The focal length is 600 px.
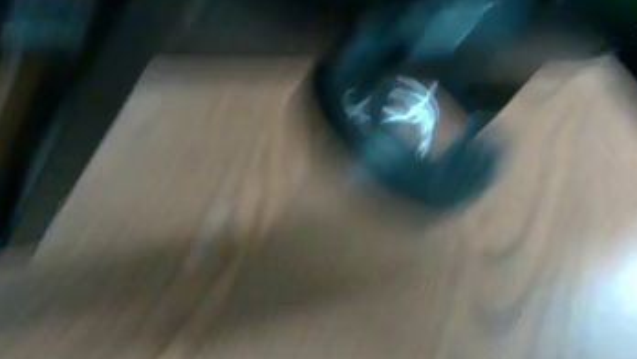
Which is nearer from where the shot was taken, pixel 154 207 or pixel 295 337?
pixel 295 337

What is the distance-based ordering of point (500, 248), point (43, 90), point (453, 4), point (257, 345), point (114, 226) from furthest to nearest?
point (500, 248) > point (114, 226) > point (257, 345) > point (453, 4) > point (43, 90)

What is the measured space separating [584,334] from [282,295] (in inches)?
10.03

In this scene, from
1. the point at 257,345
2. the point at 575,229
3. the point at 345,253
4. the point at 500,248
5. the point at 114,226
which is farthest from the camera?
the point at 575,229

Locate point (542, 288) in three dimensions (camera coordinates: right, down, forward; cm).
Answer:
(19.6, 9.8, 54.2)

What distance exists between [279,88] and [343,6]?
2.131 feet

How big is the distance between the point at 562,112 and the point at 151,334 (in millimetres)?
610

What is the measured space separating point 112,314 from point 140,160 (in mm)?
185

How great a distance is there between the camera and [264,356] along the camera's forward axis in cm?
42.4

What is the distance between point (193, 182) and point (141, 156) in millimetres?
60

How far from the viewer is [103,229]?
48.5cm

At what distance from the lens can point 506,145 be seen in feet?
2.34

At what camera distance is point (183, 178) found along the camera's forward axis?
0.56 meters

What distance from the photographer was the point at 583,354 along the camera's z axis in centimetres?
49.0

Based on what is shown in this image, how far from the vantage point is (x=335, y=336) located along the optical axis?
17.77 inches

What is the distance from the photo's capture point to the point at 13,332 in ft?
1.29

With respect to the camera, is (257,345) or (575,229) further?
(575,229)

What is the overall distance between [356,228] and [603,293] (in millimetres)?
227

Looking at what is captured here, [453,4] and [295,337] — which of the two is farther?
[295,337]

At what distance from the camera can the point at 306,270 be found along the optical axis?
1.634ft

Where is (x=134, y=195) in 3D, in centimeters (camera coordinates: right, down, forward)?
(-16.7, 1.4, 52.6)

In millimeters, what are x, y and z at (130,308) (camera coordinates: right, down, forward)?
(-142, 97, 430)

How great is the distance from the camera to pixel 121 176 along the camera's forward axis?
540 millimetres
